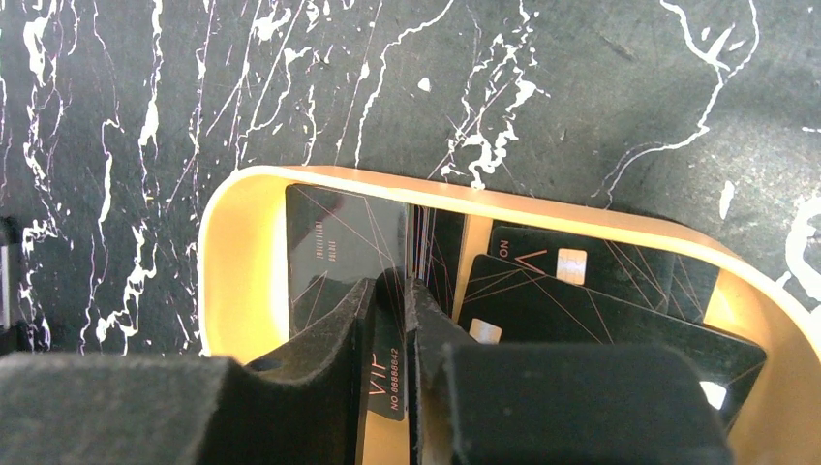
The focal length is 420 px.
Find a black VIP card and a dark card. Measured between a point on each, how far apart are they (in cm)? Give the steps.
Black VIP card: pixel (523, 307), depth ≈ 14.1 cm
Dark card: pixel (623, 270), depth ≈ 12.5 cm
Offset in the image plane ≈ 2.9 cm
Depth offset = 14.1 - 12.5 = 1.6 cm
Total distance = √(offset in the image plane² + depth offset²) = √(2.9² + 1.6²) = 3.3 cm
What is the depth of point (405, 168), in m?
0.16
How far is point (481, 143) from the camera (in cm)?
14.8
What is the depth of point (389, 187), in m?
0.13
